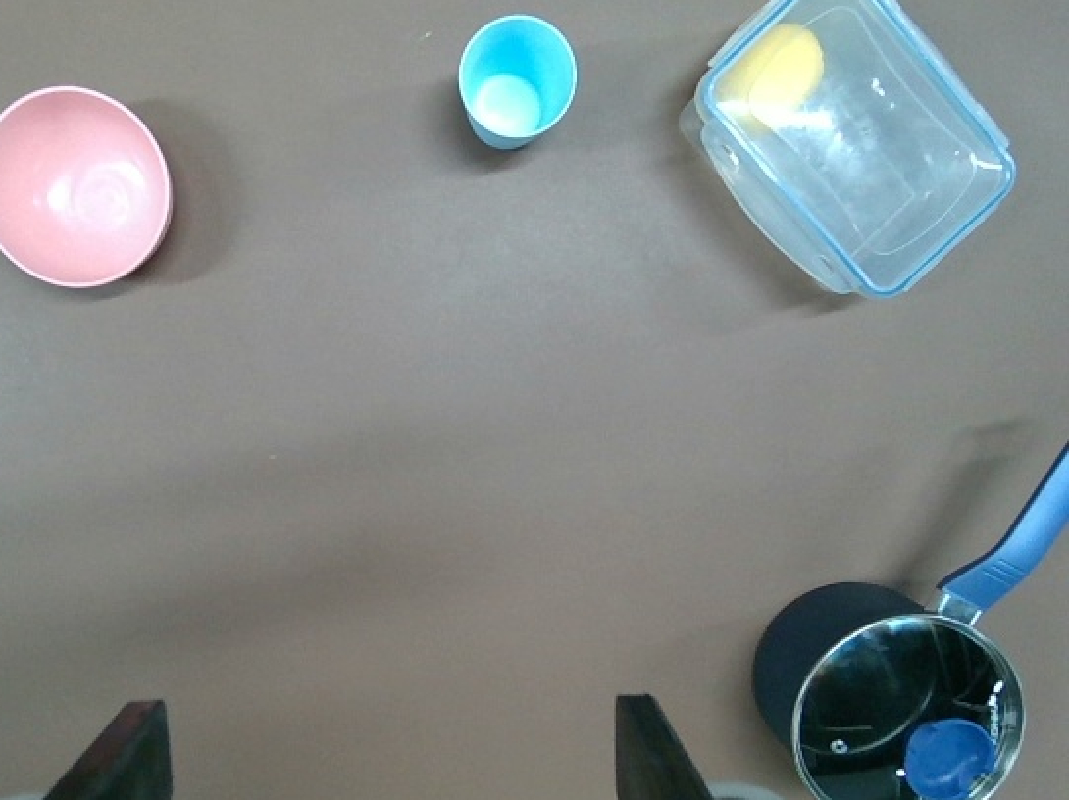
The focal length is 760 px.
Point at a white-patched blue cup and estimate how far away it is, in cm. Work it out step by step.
Pixel: (516, 65)
Endpoints: (517, 16), (517, 148)
Size in pixels = 148 - 16 = 132 px
Real size ≈ 8.6 cm
Distance from the camera = focal length * real size / size in pixels = 760 * 8.6 / 132 = 49.5 cm
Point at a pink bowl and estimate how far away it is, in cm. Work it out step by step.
Pixel: (73, 183)
Endpoints: (40, 90), (105, 283)
Size in pixels = sqrt((105 - 40)^2 + (283 - 90)^2) = 204 px
Real size ≈ 13.7 cm
Distance from the camera = focal length * real size / size in pixels = 760 * 13.7 / 204 = 51.0 cm
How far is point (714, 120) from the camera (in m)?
0.506
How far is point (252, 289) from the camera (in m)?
0.584
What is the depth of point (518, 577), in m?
0.619
